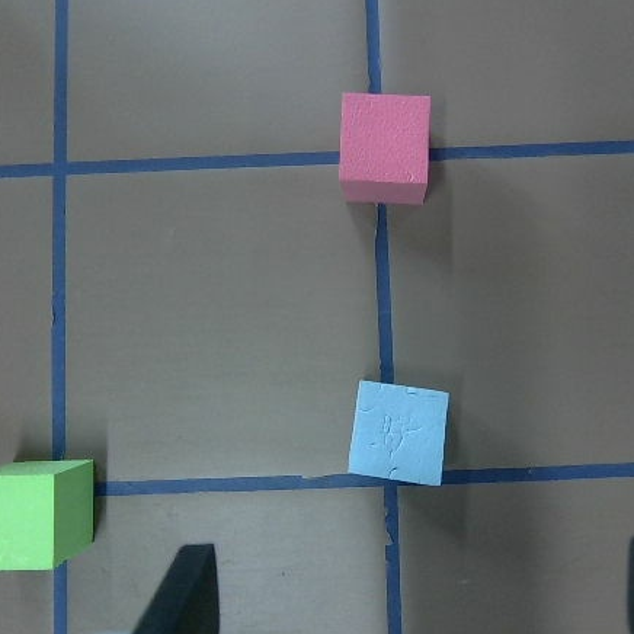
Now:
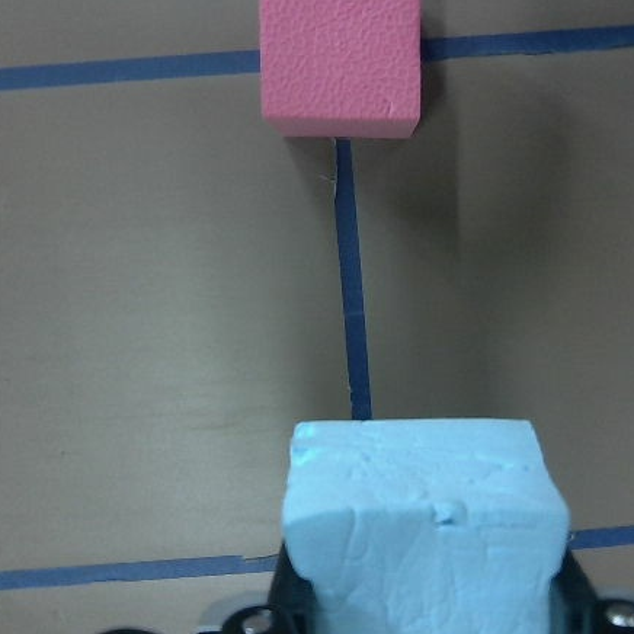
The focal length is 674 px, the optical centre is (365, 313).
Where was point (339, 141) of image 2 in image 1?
[379, 205]
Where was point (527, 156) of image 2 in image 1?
[494, 217]
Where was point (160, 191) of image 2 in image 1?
[268, 231]
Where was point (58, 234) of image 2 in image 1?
[202, 256]
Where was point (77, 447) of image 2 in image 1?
[199, 394]
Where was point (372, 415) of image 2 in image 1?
[394, 380]
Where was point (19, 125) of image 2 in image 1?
[186, 190]
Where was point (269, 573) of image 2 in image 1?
[318, 489]
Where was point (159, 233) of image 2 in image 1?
[264, 257]
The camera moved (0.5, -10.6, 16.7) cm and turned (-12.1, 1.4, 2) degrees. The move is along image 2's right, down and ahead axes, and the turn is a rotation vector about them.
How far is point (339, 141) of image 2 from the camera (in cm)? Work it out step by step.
In image 1: (379, 205)
Lens distortion: small
With the camera's turn undone = (379, 205) rotated by (12.1, -1.4, -2) degrees = (356, 51)
Disparity in y = 51 − 141 = -90 px
Pixels from centre = 51 − 313 = -262 px
Depth = (focal length × move down − pixels from centre × move ahead) / disparity = (674 × (-10.6) − (-262) × 16.7) / (-90) = (-7144.4 − (-4375.4)) / (-90) = -2769 / (-90) = 30.8 cm
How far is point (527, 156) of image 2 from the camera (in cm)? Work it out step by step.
In image 1: (494, 217)
Lens distortion: small
With the camera's turn undone = (494, 217) rotated by (12.1, -1.4, -2) degrees = (477, 61)
Disparity in y = 61 − 156 = -95 px
Pixels from centre = 61 − 313 = -252 px
Depth = (focal length × move down − pixels from centre × move ahead) / disparity = (674 × (-10.6) − (-252) × 16.7) / (-95) = (-7144.4 − (-4208.4)) / (-95) = -2936 / (-95) = 30.9 cm
